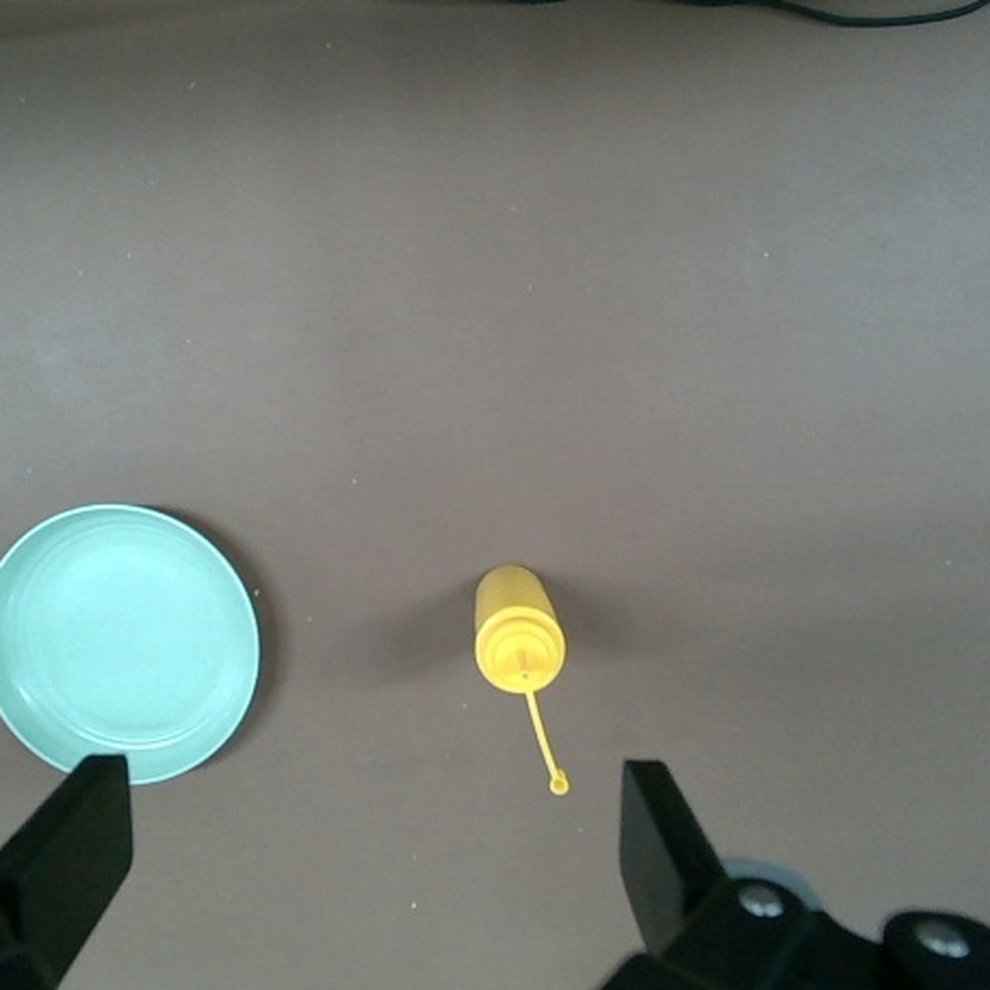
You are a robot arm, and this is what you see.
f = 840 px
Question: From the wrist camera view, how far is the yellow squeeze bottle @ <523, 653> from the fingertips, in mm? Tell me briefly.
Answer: The distance from the fingertips to the yellow squeeze bottle @ <523, 653> is 279 millimetres.

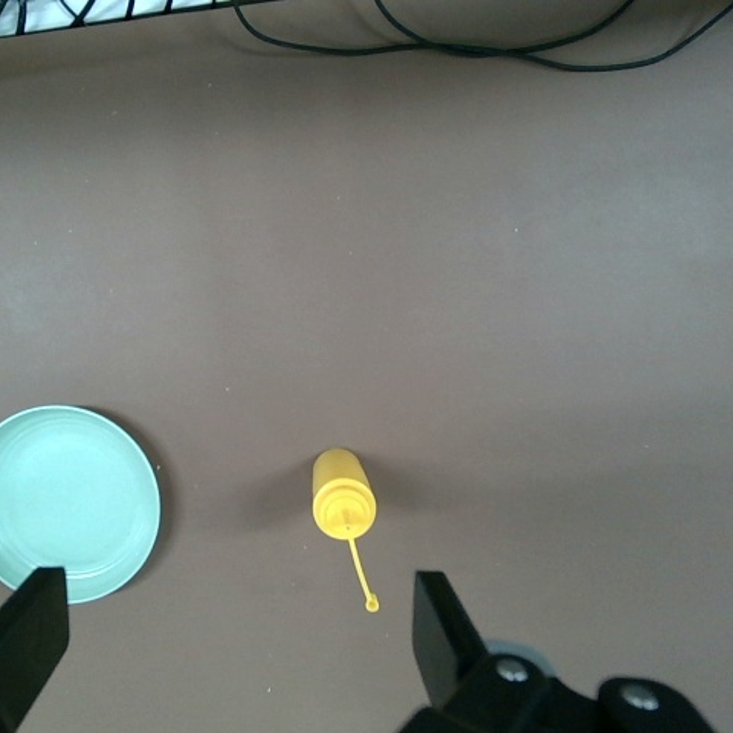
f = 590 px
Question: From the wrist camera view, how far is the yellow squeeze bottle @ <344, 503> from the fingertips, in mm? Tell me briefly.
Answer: The distance from the fingertips to the yellow squeeze bottle @ <344, 503> is 280 millimetres.

